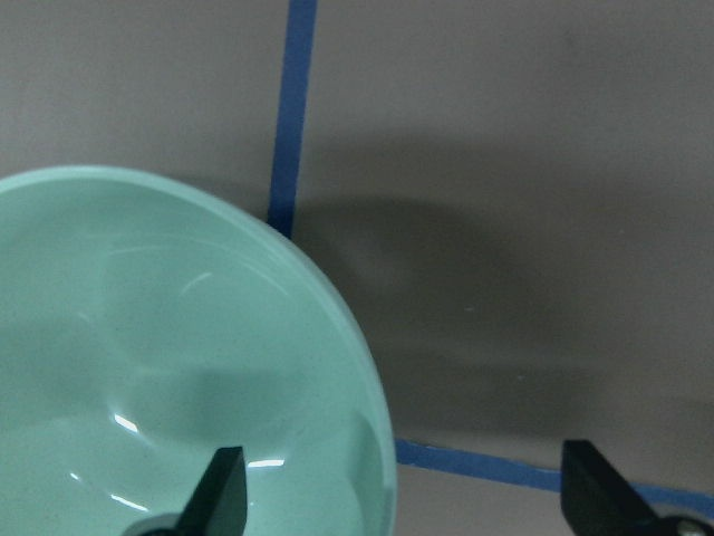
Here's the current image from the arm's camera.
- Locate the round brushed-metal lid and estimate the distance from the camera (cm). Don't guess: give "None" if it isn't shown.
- None
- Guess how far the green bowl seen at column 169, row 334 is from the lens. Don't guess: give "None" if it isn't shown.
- 19 centimetres
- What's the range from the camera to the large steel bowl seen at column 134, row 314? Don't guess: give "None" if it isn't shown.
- None
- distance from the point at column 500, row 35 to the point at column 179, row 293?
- 14 centimetres
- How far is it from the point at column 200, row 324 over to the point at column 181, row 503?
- 6 centimetres
